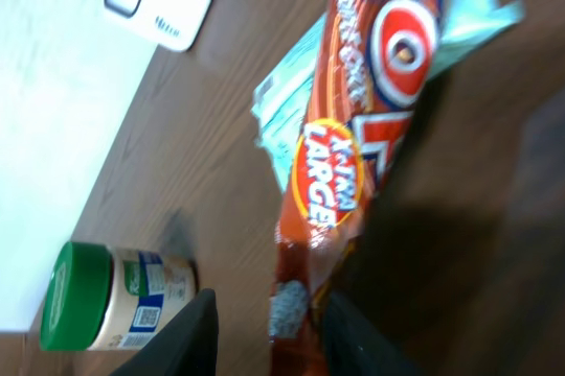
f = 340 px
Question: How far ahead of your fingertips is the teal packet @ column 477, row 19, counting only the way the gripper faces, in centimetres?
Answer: About 5.9 cm.

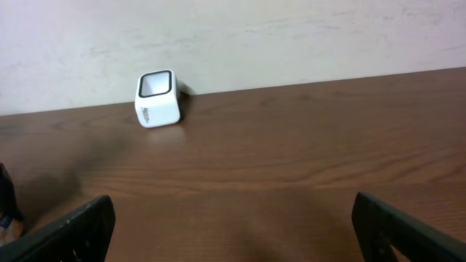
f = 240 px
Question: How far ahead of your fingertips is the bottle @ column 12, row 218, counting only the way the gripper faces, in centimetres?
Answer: About 15.0 cm.

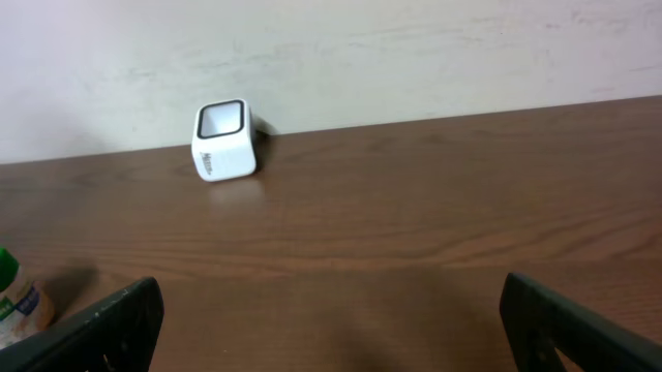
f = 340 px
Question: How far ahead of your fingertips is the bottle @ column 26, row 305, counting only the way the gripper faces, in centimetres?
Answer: About 15.9 cm.

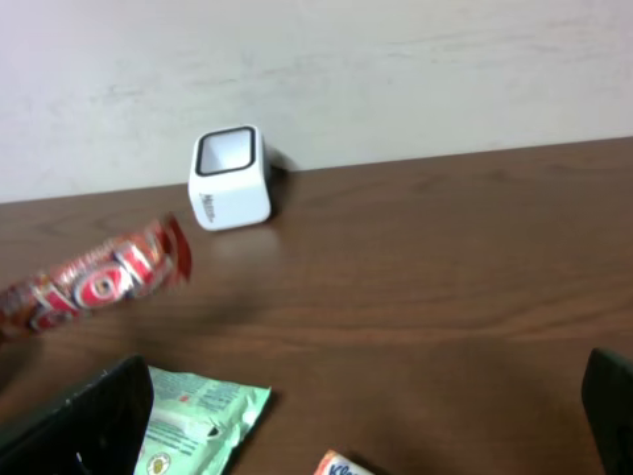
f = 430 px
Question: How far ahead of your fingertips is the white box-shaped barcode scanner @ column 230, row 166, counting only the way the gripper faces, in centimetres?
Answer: About 41.0 cm.

